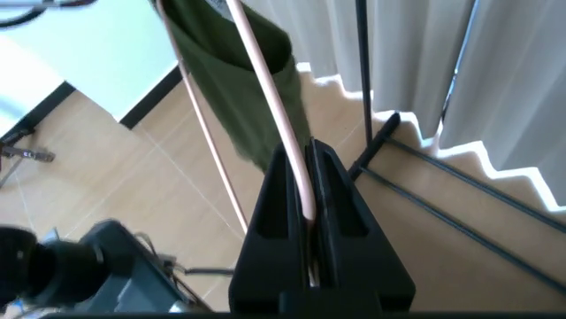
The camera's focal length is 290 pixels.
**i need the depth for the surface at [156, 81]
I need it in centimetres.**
around 174.9 cm

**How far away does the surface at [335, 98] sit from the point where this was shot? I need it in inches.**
around 50.6 in

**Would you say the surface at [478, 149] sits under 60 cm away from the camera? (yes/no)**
no

